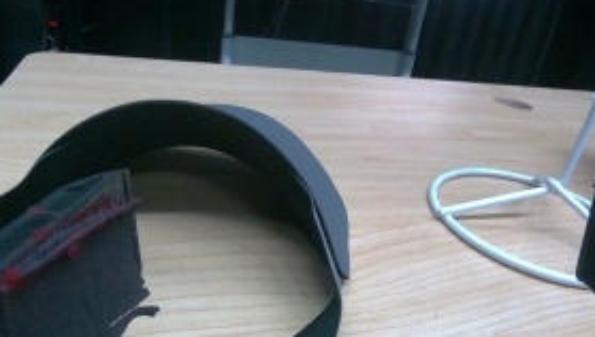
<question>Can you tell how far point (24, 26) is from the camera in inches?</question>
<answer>Around 52.6 inches</answer>
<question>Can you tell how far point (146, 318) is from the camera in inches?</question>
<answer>Around 7.3 inches</answer>
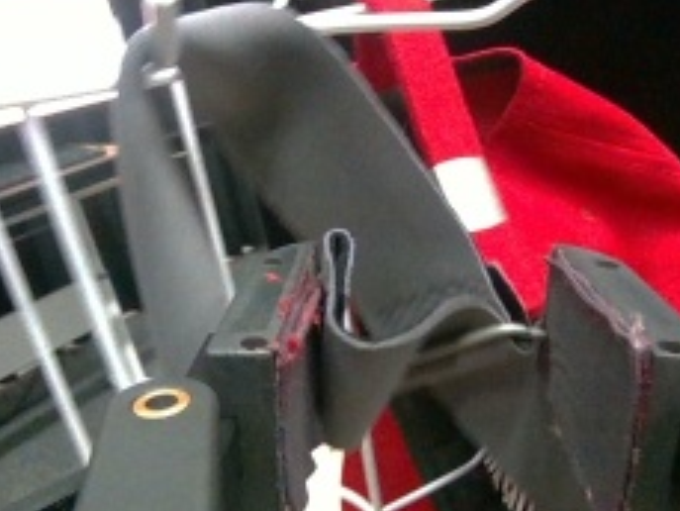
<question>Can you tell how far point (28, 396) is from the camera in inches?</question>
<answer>Around 82.9 inches</answer>
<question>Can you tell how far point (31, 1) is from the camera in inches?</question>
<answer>Around 64.4 inches</answer>
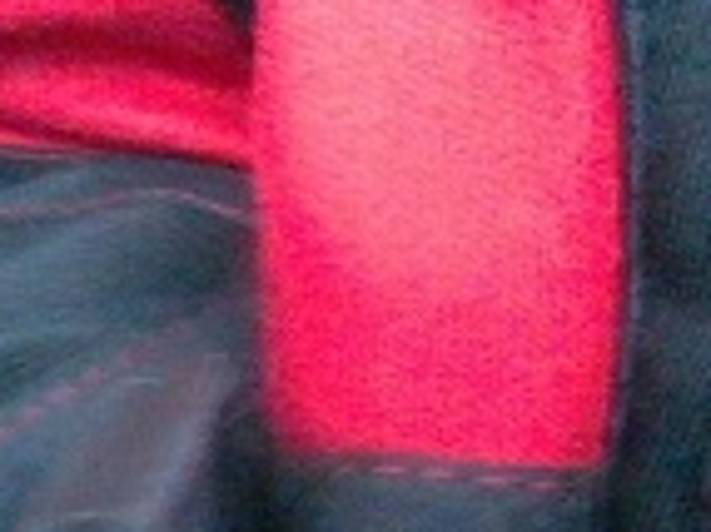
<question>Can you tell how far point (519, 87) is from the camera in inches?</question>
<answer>Around 3.2 inches</answer>
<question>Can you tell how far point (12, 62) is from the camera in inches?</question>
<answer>Around 4.0 inches</answer>
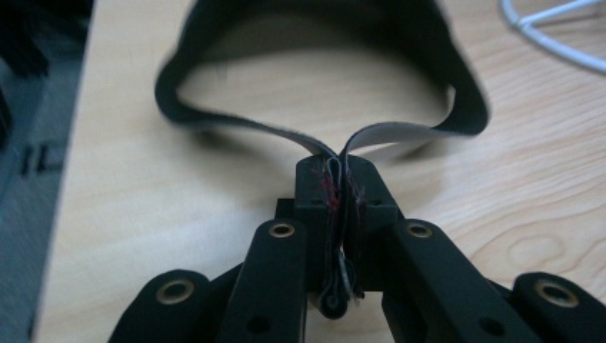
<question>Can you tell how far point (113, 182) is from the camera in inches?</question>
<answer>Around 5.6 inches</answer>
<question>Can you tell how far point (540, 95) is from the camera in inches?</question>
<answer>Around 7.0 inches</answer>
